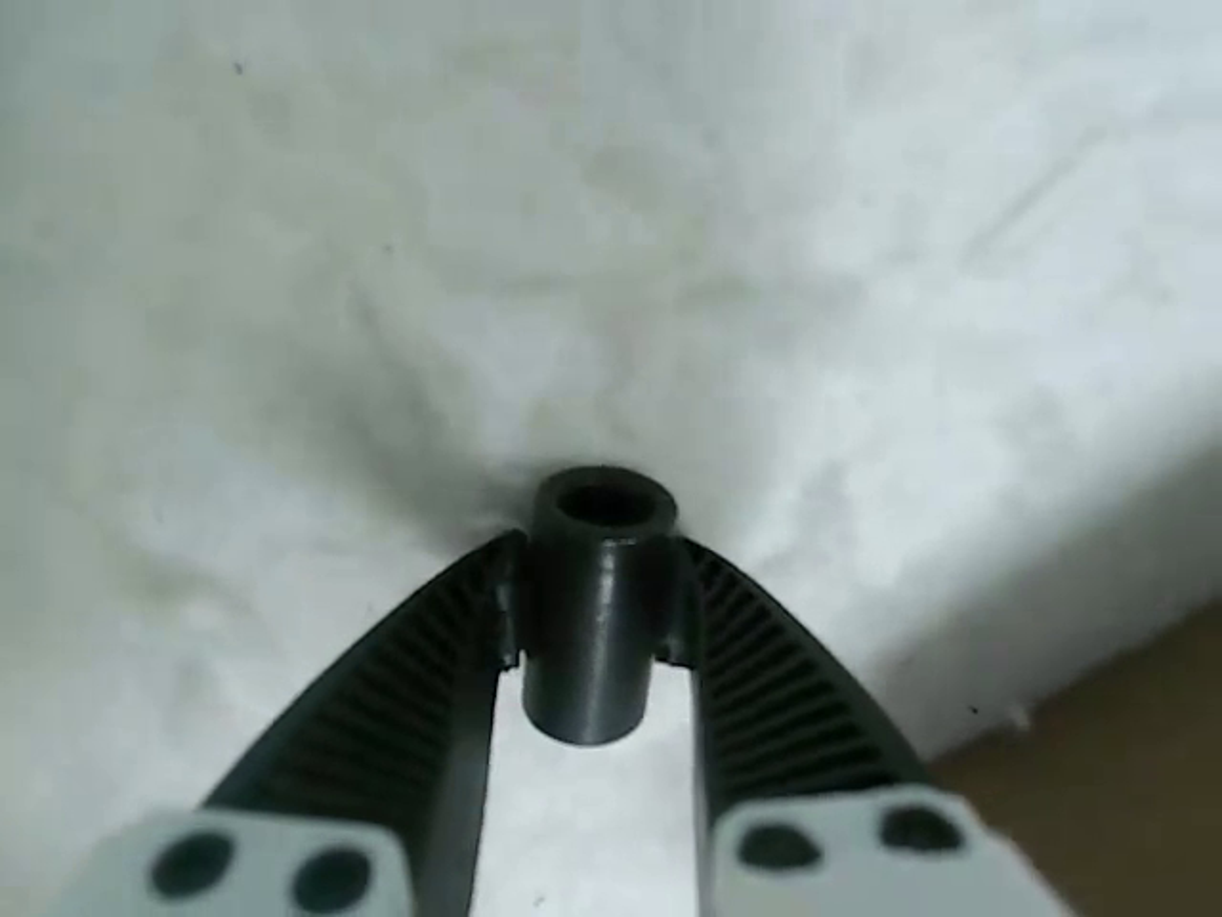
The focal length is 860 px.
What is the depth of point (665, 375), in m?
0.13
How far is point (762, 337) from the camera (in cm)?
12.7
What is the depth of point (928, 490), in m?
0.14
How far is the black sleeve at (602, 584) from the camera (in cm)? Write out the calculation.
True span ≈ 4.3 cm
Endpoints: (602, 467), (602, 744)
Apparent span = 744 - 467 = 277 px
Distance from the camera = focal length · true span / apparent span = 860 · 4.3 / 277 = 13.4 cm
